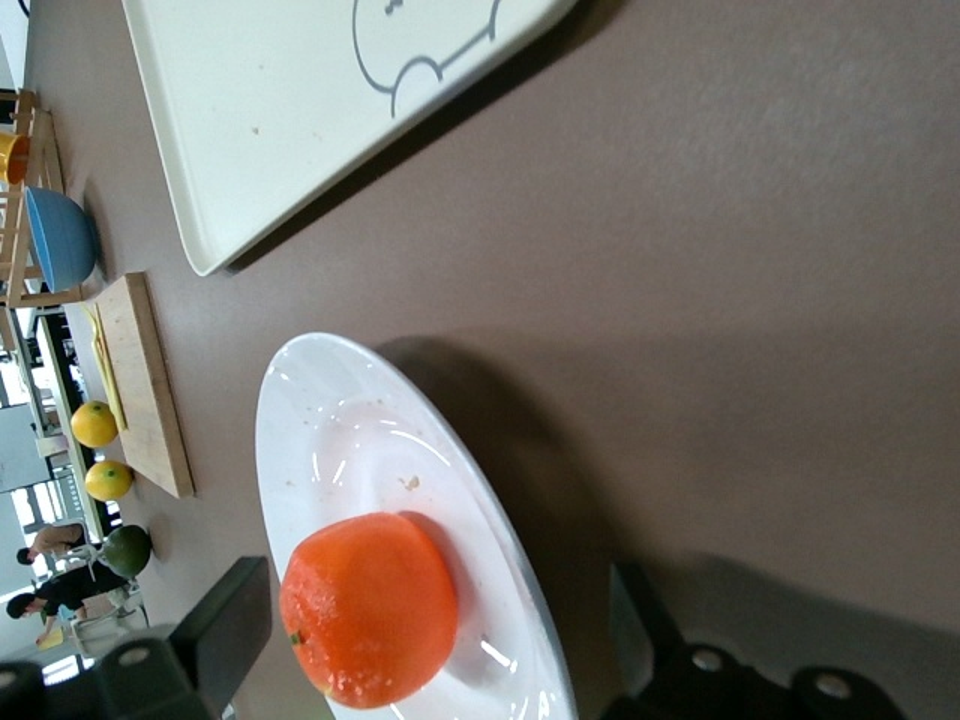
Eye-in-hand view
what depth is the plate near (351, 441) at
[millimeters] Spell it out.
Two hundred seventy-one millimetres

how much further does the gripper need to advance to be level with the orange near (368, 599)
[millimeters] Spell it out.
Forty-five millimetres

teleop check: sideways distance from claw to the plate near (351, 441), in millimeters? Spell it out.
Fifty millimetres left

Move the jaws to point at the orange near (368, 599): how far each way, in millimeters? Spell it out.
Thirty-one millimetres left, thirty-three millimetres down

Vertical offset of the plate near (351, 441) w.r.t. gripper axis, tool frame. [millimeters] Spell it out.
Ten millimetres up

